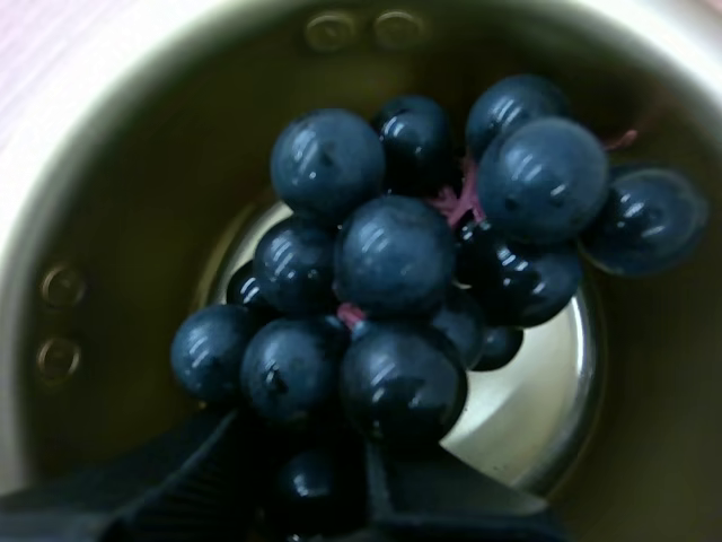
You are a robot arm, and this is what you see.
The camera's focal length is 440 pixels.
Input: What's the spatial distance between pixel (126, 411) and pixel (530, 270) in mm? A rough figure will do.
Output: Roughly 113 millimetres in a straight line.
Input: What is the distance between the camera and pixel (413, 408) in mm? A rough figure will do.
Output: 70 millimetres.
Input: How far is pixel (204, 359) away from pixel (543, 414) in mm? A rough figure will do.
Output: Just about 105 millimetres.
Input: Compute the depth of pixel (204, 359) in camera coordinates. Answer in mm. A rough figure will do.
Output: I'd say 91 millimetres.
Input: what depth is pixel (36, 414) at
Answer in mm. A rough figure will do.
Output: It's about 101 millimetres away.
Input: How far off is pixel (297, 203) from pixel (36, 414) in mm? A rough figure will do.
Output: Estimated: 80 millimetres.
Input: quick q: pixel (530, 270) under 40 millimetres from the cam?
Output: No.
